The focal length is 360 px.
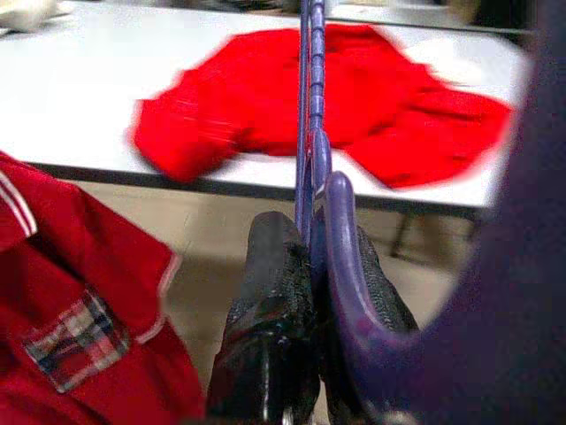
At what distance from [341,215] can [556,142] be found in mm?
35

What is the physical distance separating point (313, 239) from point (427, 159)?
28.0 centimetres

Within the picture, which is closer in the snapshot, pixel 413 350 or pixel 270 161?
pixel 413 350

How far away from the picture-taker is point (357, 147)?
33.4cm

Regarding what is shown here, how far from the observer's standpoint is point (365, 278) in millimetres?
63

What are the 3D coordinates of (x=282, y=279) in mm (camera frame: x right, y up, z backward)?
(0, -13, -64)

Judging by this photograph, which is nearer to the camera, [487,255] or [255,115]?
[487,255]

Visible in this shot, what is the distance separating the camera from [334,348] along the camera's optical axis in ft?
0.204

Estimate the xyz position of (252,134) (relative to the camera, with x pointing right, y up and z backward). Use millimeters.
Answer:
(-26, 63, -307)

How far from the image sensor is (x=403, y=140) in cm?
34.4

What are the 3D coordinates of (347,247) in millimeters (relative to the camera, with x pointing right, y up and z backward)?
(12, -7, -65)

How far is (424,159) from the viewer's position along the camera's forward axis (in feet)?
1.061

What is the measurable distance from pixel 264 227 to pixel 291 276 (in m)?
0.020

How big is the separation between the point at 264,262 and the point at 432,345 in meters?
0.032

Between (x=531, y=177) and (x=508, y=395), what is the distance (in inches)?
1.11

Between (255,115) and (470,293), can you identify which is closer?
(470,293)

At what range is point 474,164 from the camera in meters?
0.326

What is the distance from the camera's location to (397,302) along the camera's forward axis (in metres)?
0.063

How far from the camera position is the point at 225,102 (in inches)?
12.94

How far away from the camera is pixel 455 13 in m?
0.829
